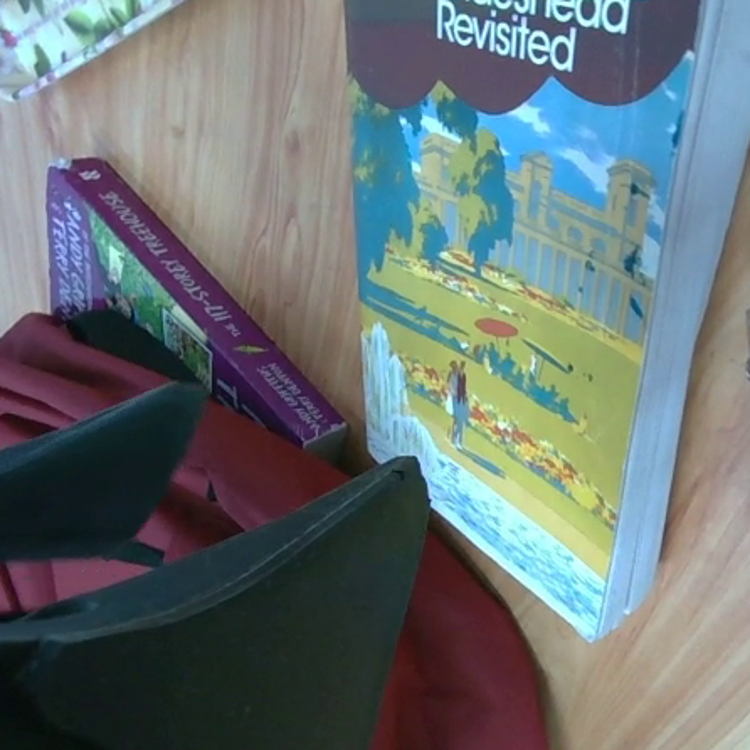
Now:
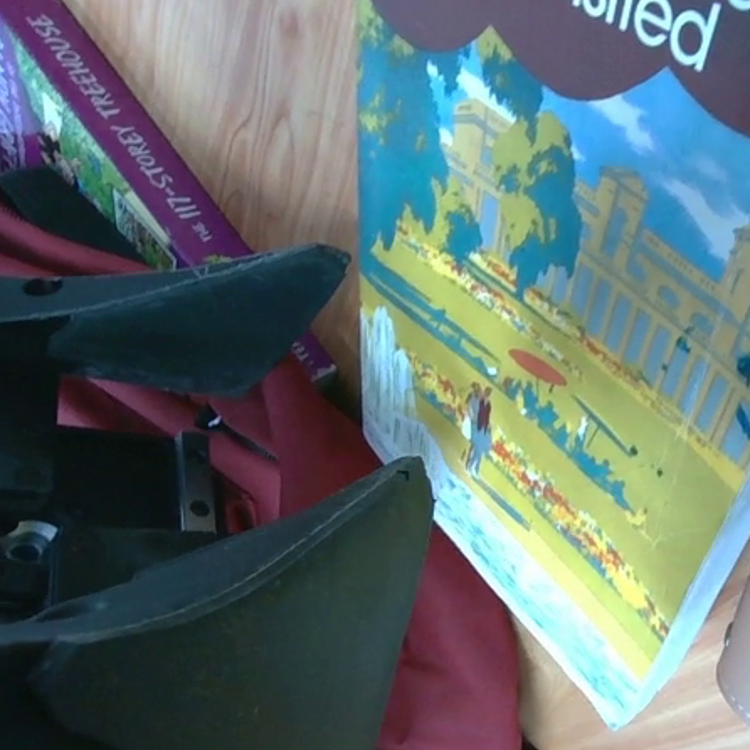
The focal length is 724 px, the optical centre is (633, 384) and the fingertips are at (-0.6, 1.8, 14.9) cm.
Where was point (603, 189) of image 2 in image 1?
[524, 170]
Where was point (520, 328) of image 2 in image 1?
[481, 300]
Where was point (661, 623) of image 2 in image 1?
[610, 512]
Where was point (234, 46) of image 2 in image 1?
[253, 173]
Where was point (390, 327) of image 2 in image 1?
[385, 337]
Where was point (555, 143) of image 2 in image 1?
[489, 148]
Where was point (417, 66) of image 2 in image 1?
[393, 121]
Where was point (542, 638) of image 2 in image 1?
[524, 578]
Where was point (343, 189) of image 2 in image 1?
[341, 260]
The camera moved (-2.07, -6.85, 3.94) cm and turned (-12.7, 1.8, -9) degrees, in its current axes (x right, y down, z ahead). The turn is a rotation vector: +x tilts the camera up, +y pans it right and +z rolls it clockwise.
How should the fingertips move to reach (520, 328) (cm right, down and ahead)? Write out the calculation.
Same point in image 1: (481, 300)
Lens distortion: small
Without the rotation = (481, 300) rotated by (12.7, -1.8, 9) degrees = (477, 103)
Parallax in y = 103 - 328 = -225 px
Pixels from centre = 103 - 384 = -281 px
Depth = (focal length × move down - pixels from centre × move ahead) / parallax = (724 × (-6.85) - (-281) × 3.94) / (-225) = (-4959.4 - (-1107.14)) / (-225) = -3852.26 / (-225) = 17.1 cm
Right of the camera = (x - centre x) × depth / focal length = (520 - 633) × 17.1 / 724 = -2.7 cm
Down from the camera = (y - centre y) × depth / focal length = (328 - 384) × 17.1 / 724 = -1.3 cm
From the fingertips = (right, down, depth) - fingertips = (-2.7, -1.3, 17.1) - (-0.6, 1.8, 14.9) = (-2.1, -3.1, 2.2) cm
If I closed now, would that point be between the fingertips? no
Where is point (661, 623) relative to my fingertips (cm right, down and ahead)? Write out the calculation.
Same point in image 1: (610, 512)
Lens distortion: small
Without the rotation = (610, 512) rotated by (12.7, -1.8, 9) degrees = (581, 344)
Parallax in y = 344 - 623 = -279 px
Pixels from centre = 344 - 384 = -40 px
Depth = (focal length × move down - pixels from centre × move ahead) / parallax = (724 × (-6.85) - (-40) × 3.94) / (-279) = (-4959.4 - (-157.6)) / (-279) = -4801.8 / (-279) = 17.2 cm
Right of the camera = (x - centre x) × depth / focal length = (661 - 633) × 17.2 / 724 = 0.7 cm
Down from the camera = (y - centre y) × depth / focal length = (623 - 384) × 17.2 / 724 = 5.7 cm
From the fingertips = (right, down, depth) - fingertips = (0.7, 5.7, 17.2) - (-0.6, 1.8, 14.9) = (1.3, 3.9, 2.3) cm
If I closed now, would that point be between the fingertips? no
